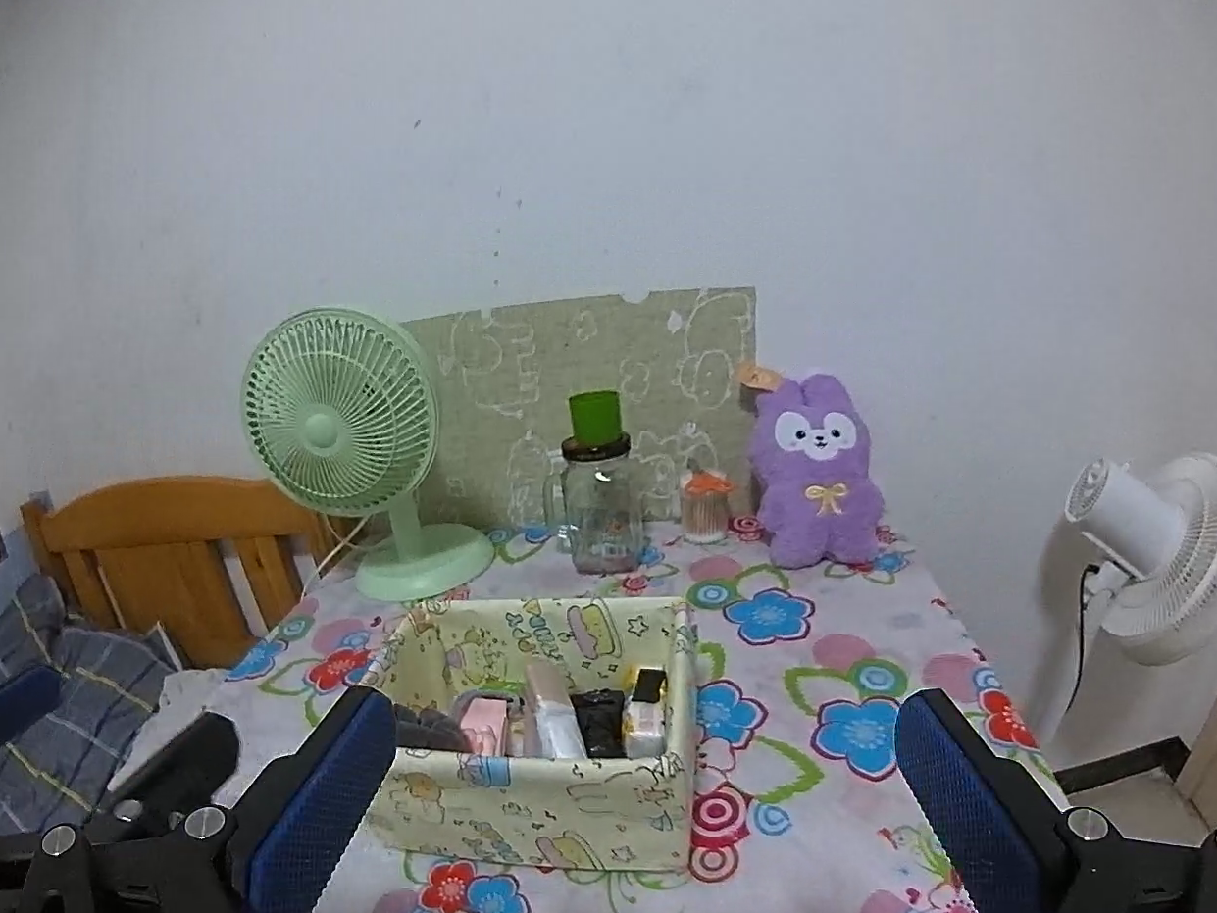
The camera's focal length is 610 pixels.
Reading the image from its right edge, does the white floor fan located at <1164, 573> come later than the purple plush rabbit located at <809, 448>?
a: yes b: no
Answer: b
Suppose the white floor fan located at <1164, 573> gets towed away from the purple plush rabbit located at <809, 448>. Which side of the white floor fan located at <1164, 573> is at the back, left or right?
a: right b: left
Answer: b
